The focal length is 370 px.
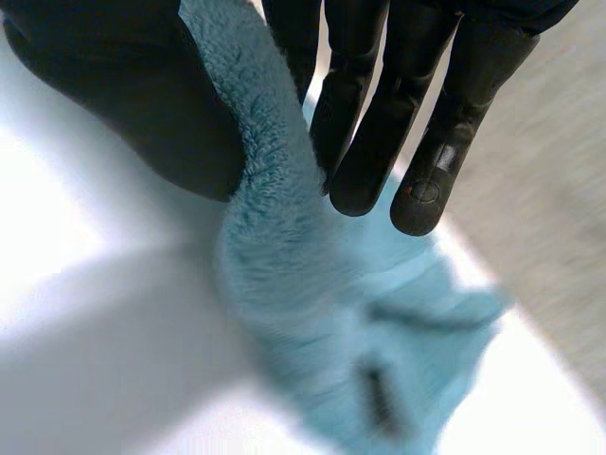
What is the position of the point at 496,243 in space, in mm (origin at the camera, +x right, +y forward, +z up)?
(318, 599, -30)

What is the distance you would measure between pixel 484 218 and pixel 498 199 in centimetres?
3.7

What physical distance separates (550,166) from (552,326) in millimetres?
247

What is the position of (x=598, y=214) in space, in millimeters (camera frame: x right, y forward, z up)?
(423, 523, 14)

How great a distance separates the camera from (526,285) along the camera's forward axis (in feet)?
1.918

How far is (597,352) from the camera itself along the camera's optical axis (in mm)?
548

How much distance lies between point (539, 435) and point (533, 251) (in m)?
0.282

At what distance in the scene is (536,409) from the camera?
41.5 cm

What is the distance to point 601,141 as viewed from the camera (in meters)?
0.509

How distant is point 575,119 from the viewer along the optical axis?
52.0 cm

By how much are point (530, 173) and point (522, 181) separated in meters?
0.016

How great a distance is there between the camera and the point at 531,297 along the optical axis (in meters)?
0.583

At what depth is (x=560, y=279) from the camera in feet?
1.834

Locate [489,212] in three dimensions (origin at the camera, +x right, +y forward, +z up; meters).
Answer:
(0.305, 0.598, 0.019)

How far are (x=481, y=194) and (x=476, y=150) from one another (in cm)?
7.2

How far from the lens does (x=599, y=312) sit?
539 millimetres

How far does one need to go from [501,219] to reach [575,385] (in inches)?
10.57

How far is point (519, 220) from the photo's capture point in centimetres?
57.6
